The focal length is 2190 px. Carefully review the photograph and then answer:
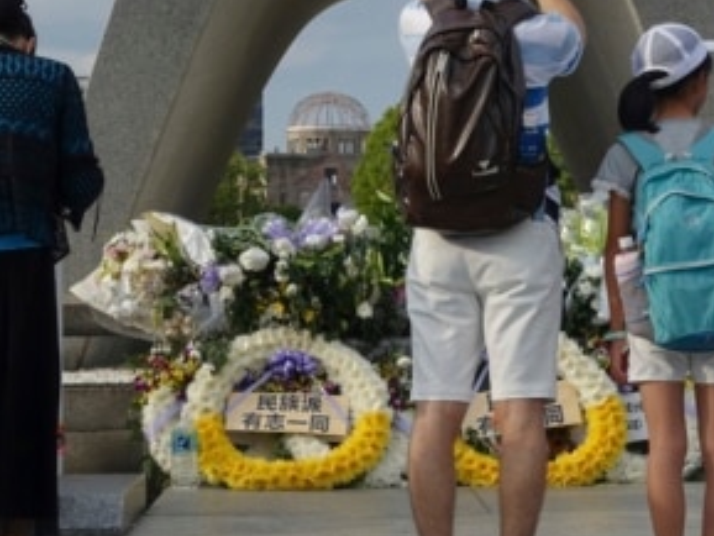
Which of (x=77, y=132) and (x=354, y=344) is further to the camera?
(x=354, y=344)

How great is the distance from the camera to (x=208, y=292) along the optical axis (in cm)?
948

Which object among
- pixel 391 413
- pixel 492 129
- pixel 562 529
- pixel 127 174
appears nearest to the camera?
pixel 492 129

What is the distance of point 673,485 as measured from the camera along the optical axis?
18.3 ft

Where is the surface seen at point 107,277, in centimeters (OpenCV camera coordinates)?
(-110, 4, 973)

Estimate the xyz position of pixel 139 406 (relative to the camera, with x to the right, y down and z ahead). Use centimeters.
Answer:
(-96, 61, 980)

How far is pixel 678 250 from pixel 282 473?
160 inches

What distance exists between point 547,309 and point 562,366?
4.08m

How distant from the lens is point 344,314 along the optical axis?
9644 millimetres

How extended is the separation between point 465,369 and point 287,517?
298cm

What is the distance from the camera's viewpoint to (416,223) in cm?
541

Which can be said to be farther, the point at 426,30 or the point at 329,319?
the point at 329,319

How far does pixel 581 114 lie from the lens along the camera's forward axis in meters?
17.2

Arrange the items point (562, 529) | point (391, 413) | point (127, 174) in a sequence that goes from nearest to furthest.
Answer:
point (562, 529)
point (391, 413)
point (127, 174)

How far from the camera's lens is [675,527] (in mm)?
5565

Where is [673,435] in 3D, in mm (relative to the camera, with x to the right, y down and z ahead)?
(810, 430, 5610)

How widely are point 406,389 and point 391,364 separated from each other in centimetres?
13

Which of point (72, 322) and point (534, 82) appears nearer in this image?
point (534, 82)

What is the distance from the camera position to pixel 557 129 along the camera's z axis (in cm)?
1966

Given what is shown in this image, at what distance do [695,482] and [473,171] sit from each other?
4.51 meters

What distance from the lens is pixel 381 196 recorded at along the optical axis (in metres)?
9.97

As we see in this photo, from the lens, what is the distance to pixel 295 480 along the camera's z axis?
9306 mm

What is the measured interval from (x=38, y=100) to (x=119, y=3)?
6.28 metres
